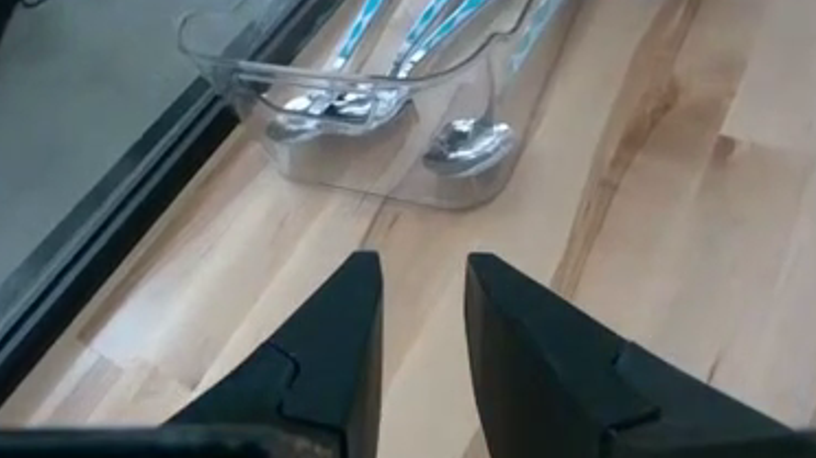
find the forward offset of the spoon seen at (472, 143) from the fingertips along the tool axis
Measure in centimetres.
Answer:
~28.3 cm
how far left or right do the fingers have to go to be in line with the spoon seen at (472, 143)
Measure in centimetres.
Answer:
5.2 cm to the right
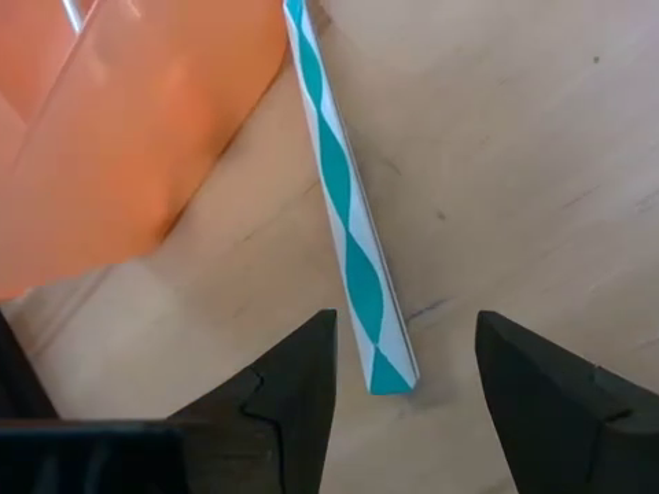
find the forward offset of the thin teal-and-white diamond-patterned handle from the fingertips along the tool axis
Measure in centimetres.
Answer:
~1.7 cm
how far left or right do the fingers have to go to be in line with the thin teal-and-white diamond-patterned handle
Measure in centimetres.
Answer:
0.7 cm to the left
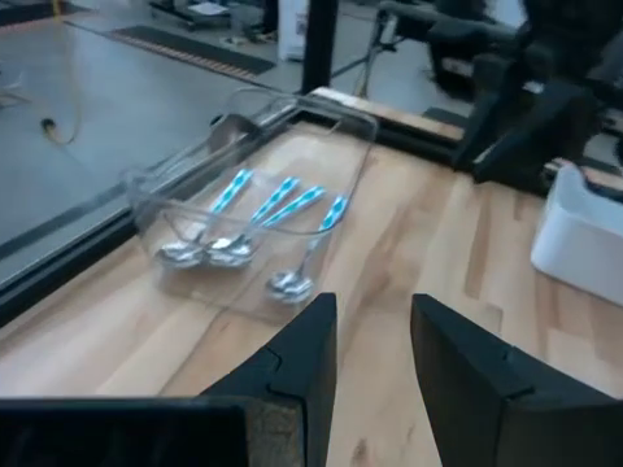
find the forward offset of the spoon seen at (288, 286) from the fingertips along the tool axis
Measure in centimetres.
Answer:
~26.0 cm
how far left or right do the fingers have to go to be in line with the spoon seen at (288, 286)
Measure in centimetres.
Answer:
5.7 cm to the left
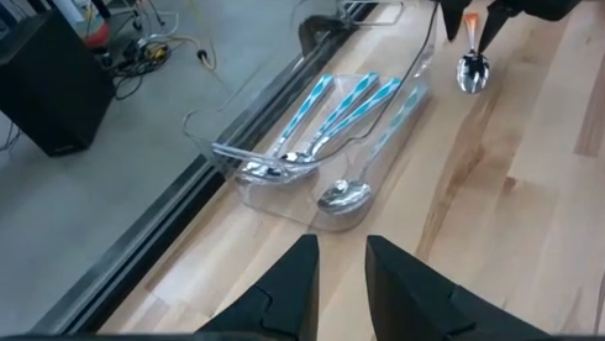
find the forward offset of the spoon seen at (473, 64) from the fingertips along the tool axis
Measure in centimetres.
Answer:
~37.1 cm
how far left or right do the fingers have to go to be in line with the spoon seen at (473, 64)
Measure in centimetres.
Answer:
17.7 cm to the right
